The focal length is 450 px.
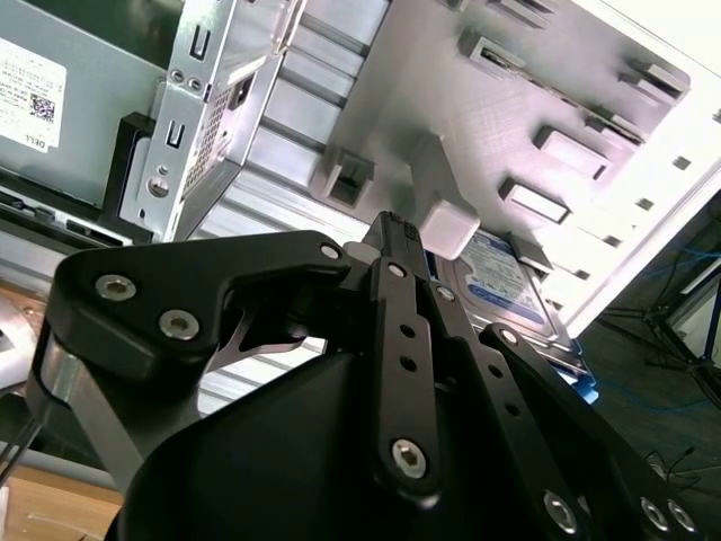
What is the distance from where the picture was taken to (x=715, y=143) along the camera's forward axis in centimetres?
34.2

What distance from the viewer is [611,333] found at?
1413 mm

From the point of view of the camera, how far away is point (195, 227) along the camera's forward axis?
267 mm

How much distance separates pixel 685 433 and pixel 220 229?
6.388 ft

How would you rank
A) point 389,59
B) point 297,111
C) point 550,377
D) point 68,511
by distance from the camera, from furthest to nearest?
point 68,511
point 297,111
point 389,59
point 550,377

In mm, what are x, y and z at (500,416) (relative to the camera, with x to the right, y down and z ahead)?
(26, 27, 81)

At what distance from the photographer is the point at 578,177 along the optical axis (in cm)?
35.2

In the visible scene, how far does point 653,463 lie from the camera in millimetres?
1752

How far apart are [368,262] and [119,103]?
13.8 centimetres

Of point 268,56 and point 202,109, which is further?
point 268,56

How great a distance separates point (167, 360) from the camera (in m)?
0.07

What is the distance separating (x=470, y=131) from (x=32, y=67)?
270 millimetres

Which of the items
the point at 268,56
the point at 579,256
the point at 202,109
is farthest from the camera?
the point at 579,256

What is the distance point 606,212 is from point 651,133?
0.07m

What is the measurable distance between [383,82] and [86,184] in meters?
0.21

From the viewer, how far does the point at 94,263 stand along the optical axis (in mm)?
77

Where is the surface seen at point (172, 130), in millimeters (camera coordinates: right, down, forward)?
(-76, -56, 180)

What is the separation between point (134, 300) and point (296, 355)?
0.41 m

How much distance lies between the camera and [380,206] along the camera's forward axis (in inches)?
14.80

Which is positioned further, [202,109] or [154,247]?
[202,109]

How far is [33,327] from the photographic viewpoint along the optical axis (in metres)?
0.45

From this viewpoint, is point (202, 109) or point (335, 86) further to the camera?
point (335, 86)

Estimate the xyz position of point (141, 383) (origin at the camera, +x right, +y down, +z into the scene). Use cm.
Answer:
(-3.5, 1.8, 7.1)
